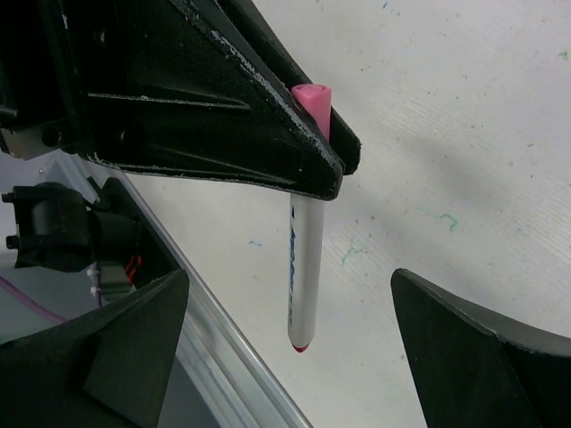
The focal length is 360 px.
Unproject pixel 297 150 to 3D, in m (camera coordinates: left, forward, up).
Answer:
(-0.003, 0.105, 0.019)

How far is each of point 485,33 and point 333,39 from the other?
0.141 m

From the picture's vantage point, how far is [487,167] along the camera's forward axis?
278 mm

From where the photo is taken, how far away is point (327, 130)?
112mm

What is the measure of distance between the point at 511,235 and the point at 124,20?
282 mm

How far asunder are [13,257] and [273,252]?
0.250 meters

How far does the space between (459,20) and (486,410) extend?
12.77 inches

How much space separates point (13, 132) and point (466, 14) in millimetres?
336

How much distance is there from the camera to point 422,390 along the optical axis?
0.367 feet

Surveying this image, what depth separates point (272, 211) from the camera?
0.380 meters

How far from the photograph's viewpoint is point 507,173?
0.270 meters

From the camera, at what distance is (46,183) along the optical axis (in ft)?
1.257

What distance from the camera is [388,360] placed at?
0.302m

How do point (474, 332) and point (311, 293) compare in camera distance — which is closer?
point (474, 332)

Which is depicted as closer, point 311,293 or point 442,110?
point 311,293

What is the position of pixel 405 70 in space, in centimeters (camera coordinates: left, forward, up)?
(-10.9, 32.0, 13.1)

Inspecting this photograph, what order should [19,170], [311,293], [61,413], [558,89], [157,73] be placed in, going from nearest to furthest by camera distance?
[61,413] → [157,73] → [311,293] → [558,89] → [19,170]

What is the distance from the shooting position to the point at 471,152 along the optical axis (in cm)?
28.5

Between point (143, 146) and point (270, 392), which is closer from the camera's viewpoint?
point (143, 146)

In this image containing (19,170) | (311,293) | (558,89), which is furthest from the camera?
(19,170)

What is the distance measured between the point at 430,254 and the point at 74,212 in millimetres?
360

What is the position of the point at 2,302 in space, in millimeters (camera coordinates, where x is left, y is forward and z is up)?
(530, 661, -166)

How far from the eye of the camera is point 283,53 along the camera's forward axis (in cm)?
11.0
